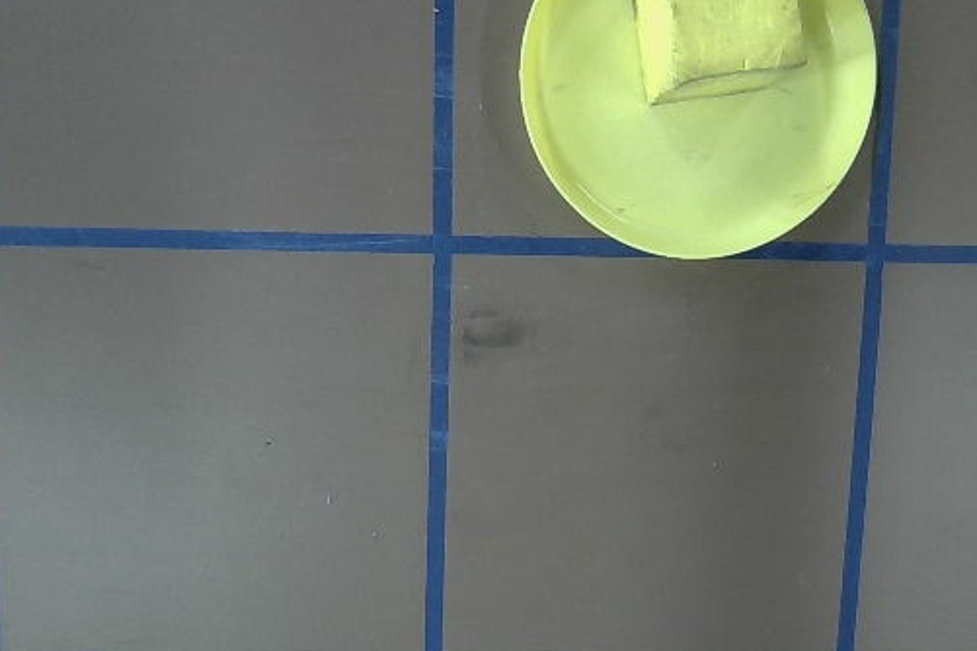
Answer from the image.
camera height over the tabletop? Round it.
about 49 cm
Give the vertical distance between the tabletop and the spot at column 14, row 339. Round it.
about 0 cm
